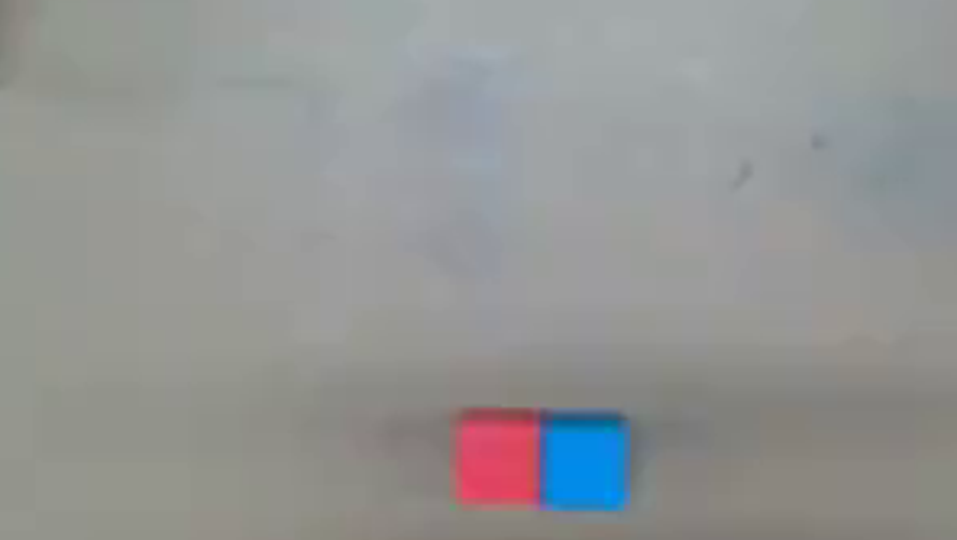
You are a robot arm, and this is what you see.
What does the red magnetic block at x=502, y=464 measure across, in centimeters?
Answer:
3.5 centimeters.
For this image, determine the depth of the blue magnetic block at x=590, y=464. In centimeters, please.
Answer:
52.2 centimeters.
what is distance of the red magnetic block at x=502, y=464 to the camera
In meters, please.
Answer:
0.522 meters.
